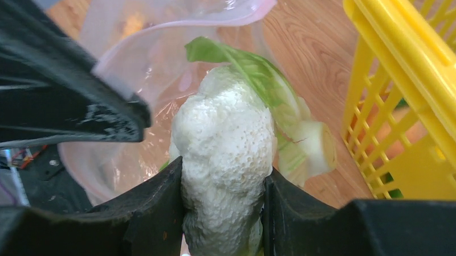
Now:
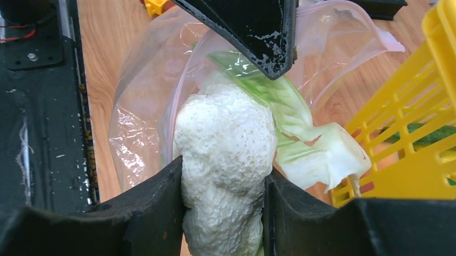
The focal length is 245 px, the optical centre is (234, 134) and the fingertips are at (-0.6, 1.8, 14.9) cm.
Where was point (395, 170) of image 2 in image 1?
[402, 162]
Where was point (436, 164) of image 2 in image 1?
[435, 160]
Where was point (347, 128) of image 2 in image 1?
[345, 112]
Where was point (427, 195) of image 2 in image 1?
[431, 195]
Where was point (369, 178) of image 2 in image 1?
[385, 168]
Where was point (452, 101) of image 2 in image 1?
[408, 101]
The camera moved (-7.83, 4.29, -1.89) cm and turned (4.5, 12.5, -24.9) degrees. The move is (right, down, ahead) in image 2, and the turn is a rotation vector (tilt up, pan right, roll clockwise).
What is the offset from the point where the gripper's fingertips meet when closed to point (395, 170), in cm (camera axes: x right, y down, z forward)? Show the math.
Match in image 1: (402, 162)
Lens distortion: small
With the camera's turn undone = (402, 162) rotated by (-4.5, -12.5, 24.9) degrees = (309, 229)
Shift in x = 309 − 395 = -86 px
Pixels from centre = 309 − 234 = 75 px
Depth = (focal length × move right − pixels from centre × move ahead) ÷ shift = (245 × (-7.83) − 75 × (-1.89)) ÷ (-86) = (-1918.35 − (-141.75)) ÷ (-86) = -1776.6 ÷ (-86) = 20.7 cm
Right of the camera ≈ 13.8 cm
Down from the camera ≈ 3.1 cm
From the fingertips = (right, down, depth) − fingertips = (13.8, 3.1, 20.7) − (-0.6, 1.8, 14.9) = (14.4, 1.3, 5.8) cm
Between the fingers? no
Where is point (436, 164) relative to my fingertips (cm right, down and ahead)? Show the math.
Match in image 1: (435, 160)
Lens distortion: small
With the camera's turn undone = (435, 160) rotated by (-4.5, -12.5, 24.9) degrees = (334, 238)
Shift in x = 334 − 436 = -102 px
Pixels from centre = 334 − 234 = 100 px
Depth = (focal length × move right − pixels from centre × move ahead) ÷ shift = (245 × (-7.83) − 100 × (-1.89)) ÷ (-102) = (-1918.35 − (-189)) ÷ (-102) = -1729.35 ÷ (-102) = 17.0 cm
Right of the camera ≈ 14.3 cm
Down from the camera ≈ 2.1 cm
From the fingertips = (right, down, depth) − fingertips = (14.3, 2.1, 17.0) − (-0.6, 1.8, 14.9) = (14.9, 0.3, 2.1) cm
Between the fingers? no
